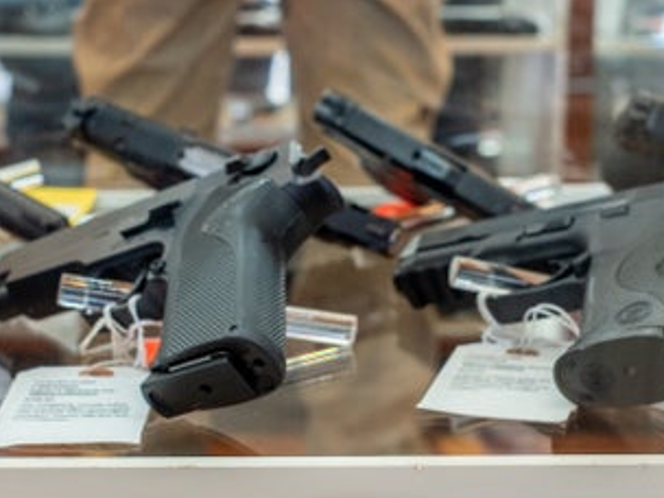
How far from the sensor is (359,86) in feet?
4.34

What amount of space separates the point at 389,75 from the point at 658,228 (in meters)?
0.65

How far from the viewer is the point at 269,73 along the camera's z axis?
6.06ft

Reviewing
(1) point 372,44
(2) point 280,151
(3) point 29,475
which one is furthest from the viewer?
(1) point 372,44

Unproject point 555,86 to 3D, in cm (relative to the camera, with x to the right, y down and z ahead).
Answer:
(34, -25, 196)

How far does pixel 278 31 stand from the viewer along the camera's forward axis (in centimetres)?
179

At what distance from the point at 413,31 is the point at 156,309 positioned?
26.4 inches

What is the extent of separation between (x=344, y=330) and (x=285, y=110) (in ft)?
3.67

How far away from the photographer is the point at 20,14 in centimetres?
188

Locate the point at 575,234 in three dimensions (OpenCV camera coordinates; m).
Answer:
(0.14, -0.01, 0.75)

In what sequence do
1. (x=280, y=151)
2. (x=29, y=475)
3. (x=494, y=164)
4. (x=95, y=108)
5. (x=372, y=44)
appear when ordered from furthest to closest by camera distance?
(x=494, y=164), (x=372, y=44), (x=95, y=108), (x=280, y=151), (x=29, y=475)

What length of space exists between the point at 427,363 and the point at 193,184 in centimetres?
18

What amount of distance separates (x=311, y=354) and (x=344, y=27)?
0.63 metres

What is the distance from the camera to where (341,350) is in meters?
0.76

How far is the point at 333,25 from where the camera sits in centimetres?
132

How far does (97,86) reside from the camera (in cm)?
134

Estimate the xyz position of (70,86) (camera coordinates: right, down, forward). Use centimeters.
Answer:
(-35, -22, 176)

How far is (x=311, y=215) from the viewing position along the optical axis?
0.73 metres

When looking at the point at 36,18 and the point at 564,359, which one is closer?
the point at 564,359

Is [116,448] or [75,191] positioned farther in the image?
[75,191]

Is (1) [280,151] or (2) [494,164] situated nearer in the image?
(1) [280,151]

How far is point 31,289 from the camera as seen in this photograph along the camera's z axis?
0.77 m

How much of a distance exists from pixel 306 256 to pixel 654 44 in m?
1.11
